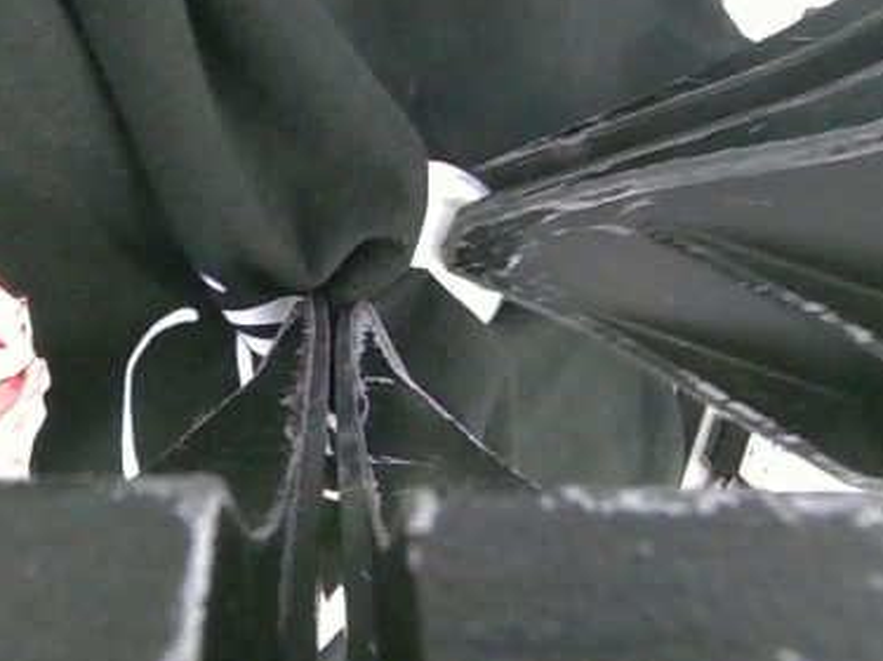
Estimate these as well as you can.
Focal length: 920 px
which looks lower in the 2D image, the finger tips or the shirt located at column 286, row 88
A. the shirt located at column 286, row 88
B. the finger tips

B

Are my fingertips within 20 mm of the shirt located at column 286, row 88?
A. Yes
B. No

B

